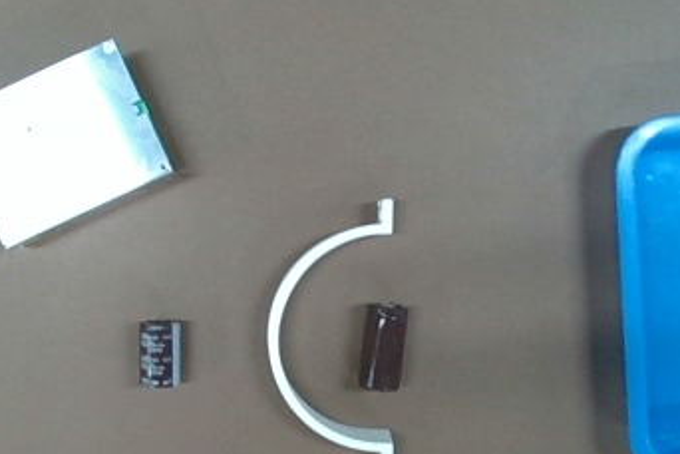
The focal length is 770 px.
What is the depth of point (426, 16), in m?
0.555
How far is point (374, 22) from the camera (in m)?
0.556
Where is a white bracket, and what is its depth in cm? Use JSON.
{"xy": [356, 439], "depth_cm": 56.5}
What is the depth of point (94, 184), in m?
0.530
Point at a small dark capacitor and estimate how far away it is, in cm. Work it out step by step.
Location: (388, 319)
Endpoints: (378, 389), (388, 303)
Apparent size = sqrt((388 - 378)**2 + (389 - 303)**2) = 87 px
True size ~ 6.2 cm
Depth = focal length * true size / apparent size = 770 * 6.2 / 87 = 54.9 cm
